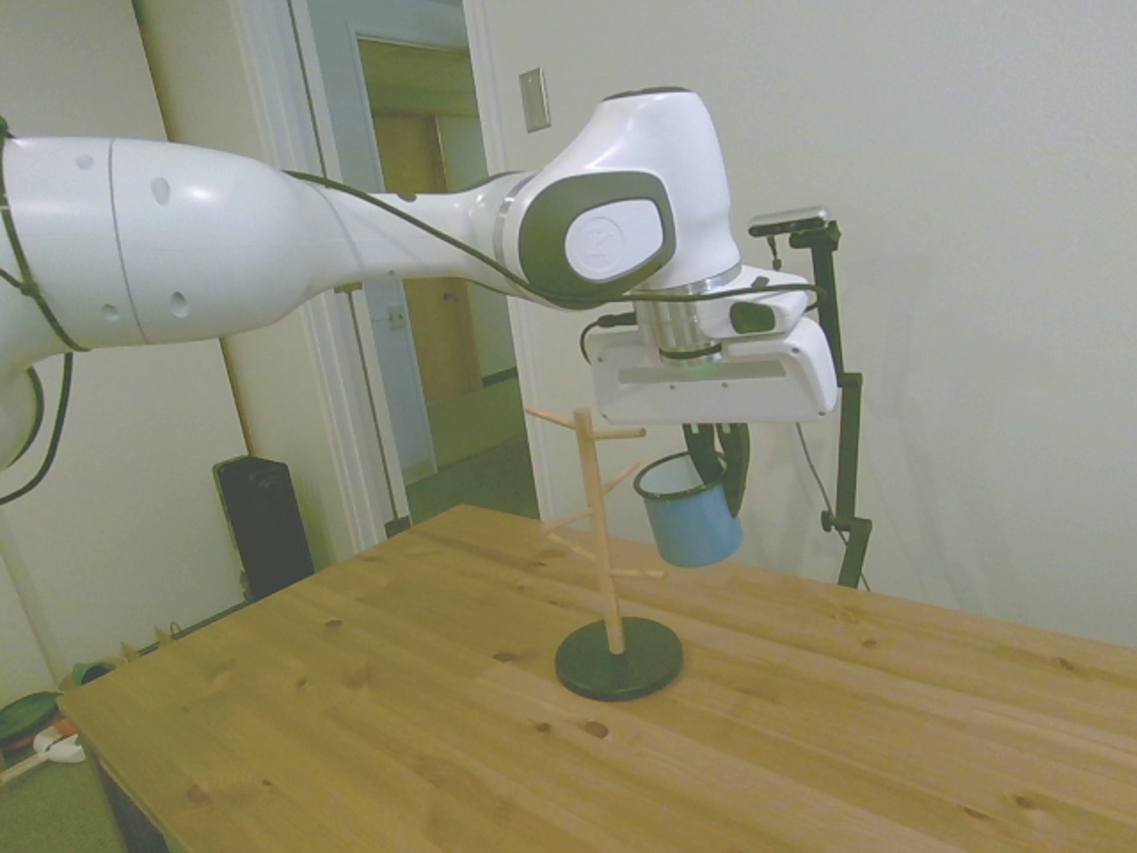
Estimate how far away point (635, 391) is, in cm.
59.6
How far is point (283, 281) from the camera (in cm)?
39.7
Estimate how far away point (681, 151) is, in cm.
46.7
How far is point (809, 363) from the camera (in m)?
0.50
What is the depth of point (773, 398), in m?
0.54
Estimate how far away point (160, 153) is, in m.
0.36
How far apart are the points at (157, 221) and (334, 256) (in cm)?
13.2
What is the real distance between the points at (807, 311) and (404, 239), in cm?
30.6
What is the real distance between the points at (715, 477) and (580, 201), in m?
0.28
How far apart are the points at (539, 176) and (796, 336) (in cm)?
21.1
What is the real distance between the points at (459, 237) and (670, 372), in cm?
19.9
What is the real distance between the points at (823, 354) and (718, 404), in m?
0.09
